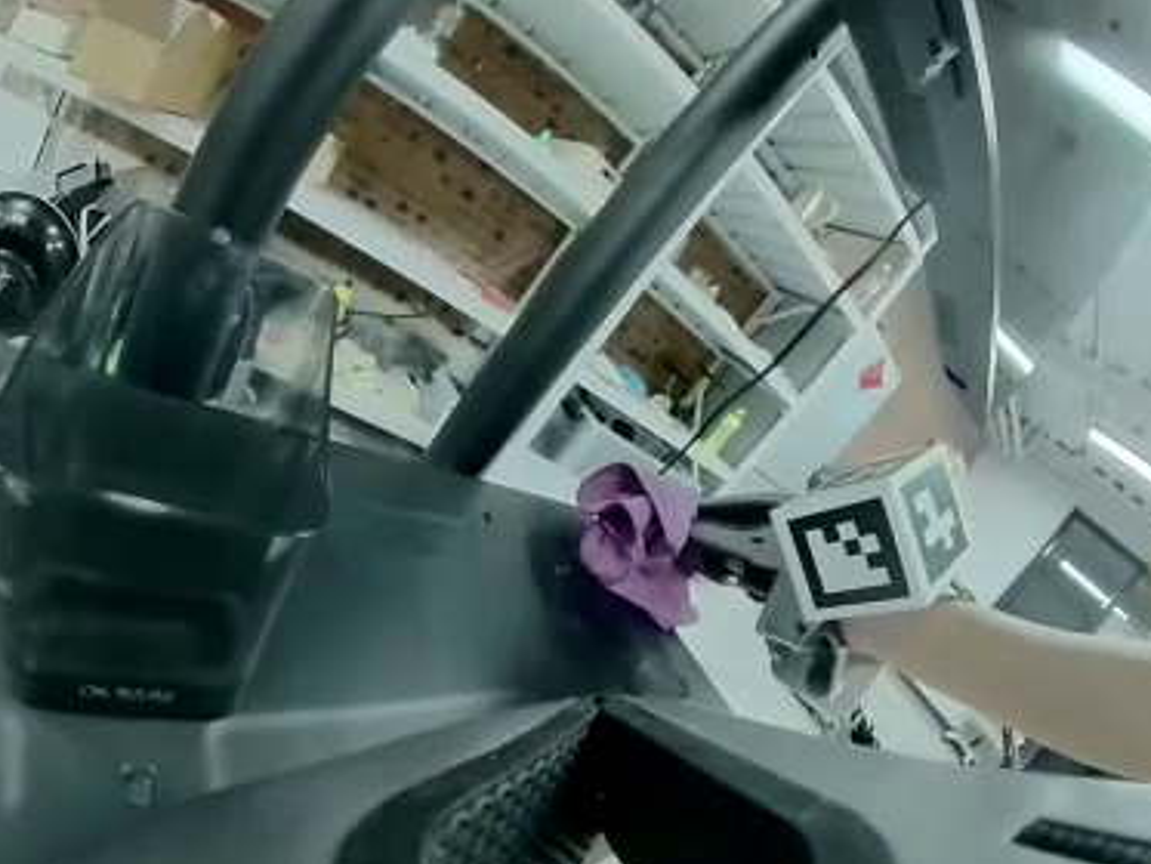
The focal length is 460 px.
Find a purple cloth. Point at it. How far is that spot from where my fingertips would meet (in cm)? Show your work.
Where the fingertips would meet: at (618, 691), depth ≈ 11.0 cm
Purple cloth: at (646, 513), depth ≈ 31.3 cm
Forward = object depth − fingertip depth = 31.3 − 11.0 = 20.3 cm
Right of the fingertips ≈ 3.3 cm
Down from the fingertips ≈ -2.8 cm
Total distance = √(forward² + right² + down²) = √(20.3² + 3.3² + (-2.8)²) = 20.8 cm
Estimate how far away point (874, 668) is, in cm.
26.5
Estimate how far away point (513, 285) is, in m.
1.83
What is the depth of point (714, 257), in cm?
197.9
